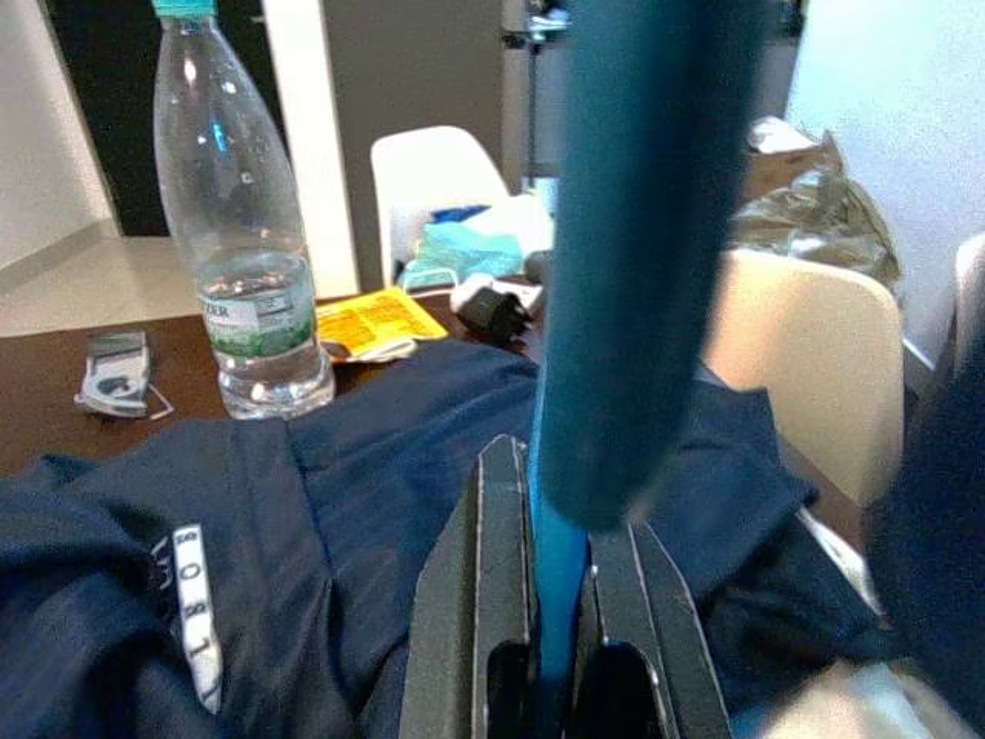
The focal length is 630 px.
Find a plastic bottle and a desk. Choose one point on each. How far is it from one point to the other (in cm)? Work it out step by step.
Plastic bottle: at (239, 262), depth ≈ 33.5 cm
Desk: at (62, 433), depth ≈ 42.3 cm
Difference in the image plane ≈ 18.6 cm
Depth difference = 42.3 - 33.5 = 8.8 cm
Straight-line distance = √(difference in the image plane² + depth difference²) = √(18.6² + 8.8²) = 20.6 cm
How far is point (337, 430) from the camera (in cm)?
31.0
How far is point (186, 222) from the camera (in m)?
0.324
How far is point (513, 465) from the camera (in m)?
0.092
